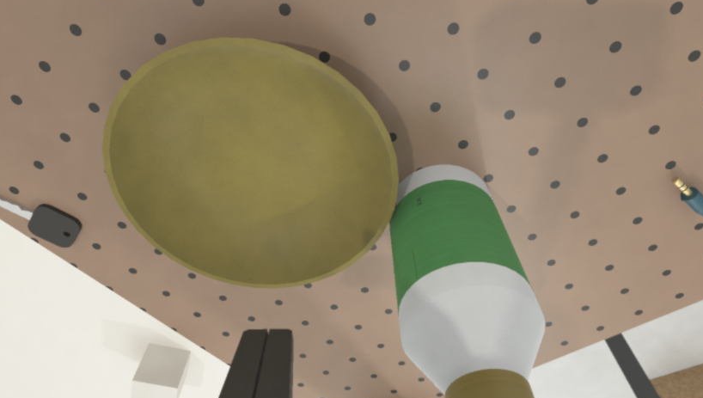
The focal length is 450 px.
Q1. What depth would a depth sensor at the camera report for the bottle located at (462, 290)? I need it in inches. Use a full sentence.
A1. From the lens, the bottle located at (462, 290) is about 6.4 inches away.

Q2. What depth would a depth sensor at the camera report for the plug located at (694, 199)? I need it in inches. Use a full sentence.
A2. From the lens, the plug located at (694, 199) is about 9.3 inches away.

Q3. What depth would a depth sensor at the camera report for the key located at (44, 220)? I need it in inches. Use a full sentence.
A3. From the lens, the key located at (44, 220) is about 10.0 inches away.

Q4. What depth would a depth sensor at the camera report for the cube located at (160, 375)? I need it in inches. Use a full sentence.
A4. From the lens, the cube located at (160, 375) is about 12.2 inches away.

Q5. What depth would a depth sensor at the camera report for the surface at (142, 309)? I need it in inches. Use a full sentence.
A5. From the lens, the surface at (142, 309) is about 11.8 inches away.

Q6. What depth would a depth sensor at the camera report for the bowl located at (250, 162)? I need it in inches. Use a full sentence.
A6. From the lens, the bowl located at (250, 162) is about 9.1 inches away.

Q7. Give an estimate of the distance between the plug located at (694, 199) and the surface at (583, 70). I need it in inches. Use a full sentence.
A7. The distance from the plug located at (694, 199) to the surface at (583, 70) is 3.9 inches.

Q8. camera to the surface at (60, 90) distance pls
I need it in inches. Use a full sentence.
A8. The camera sees the surface at (60, 90) at a depth of 8.4 inches.

